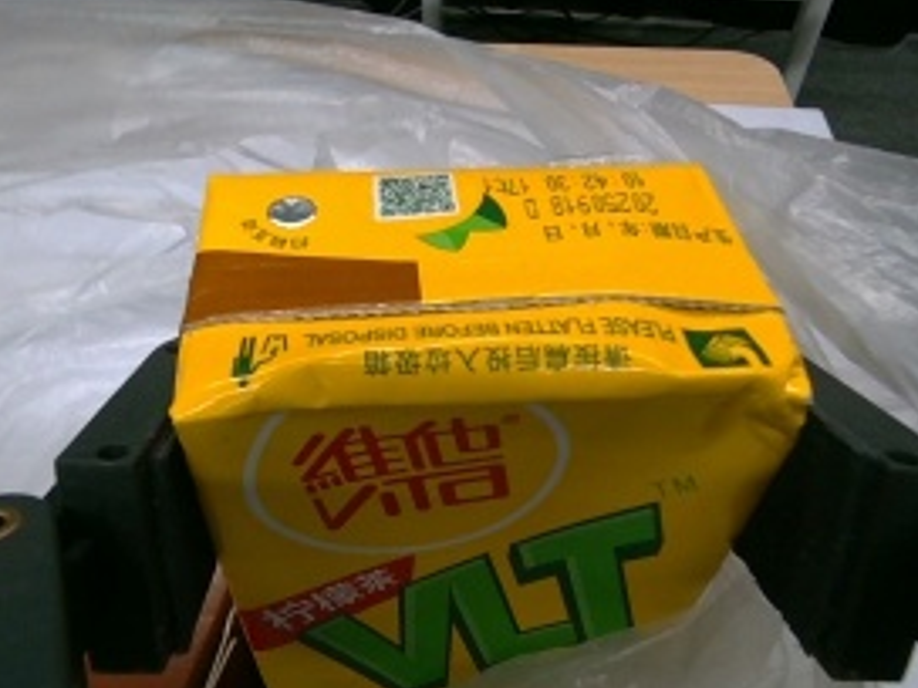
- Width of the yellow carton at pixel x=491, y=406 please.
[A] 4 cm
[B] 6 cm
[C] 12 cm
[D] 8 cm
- B
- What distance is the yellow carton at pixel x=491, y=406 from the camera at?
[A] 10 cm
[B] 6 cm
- B
